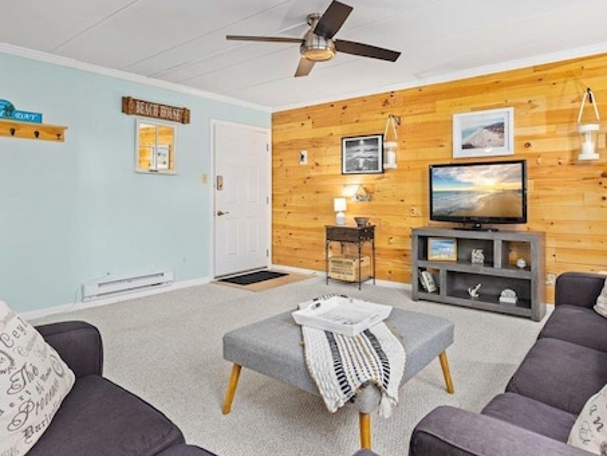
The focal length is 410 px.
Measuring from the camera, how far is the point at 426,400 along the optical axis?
7.22 ft

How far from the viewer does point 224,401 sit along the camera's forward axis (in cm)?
226

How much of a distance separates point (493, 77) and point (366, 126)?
5.22 ft

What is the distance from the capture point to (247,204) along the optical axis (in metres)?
5.83

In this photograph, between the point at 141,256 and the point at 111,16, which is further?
the point at 141,256

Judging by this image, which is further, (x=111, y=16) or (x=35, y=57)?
(x=35, y=57)

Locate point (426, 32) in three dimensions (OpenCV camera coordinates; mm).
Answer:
(987, -1562, 3148)

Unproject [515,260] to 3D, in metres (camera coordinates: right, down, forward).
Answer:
(2.05, 0.32, 3.82)

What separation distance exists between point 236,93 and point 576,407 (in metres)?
4.87

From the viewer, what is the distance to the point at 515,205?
3.68m

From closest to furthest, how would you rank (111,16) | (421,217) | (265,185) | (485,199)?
(111,16)
(485,199)
(421,217)
(265,185)

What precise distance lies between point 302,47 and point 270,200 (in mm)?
3433

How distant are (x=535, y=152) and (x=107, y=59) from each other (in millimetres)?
4162

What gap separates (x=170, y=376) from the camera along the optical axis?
268 centimetres

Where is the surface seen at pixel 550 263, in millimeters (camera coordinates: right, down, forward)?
(2311, 334, 3664)

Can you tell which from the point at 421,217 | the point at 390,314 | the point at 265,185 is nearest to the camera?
the point at 390,314

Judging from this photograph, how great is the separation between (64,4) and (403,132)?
10.7 feet

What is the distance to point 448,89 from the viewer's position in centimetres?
421

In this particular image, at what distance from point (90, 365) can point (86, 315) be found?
8.65 feet

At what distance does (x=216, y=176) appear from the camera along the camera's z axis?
213 inches

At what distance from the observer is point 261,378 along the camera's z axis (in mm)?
2546

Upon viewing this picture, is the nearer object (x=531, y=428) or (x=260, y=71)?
(x=531, y=428)

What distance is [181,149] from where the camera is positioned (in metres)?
5.04
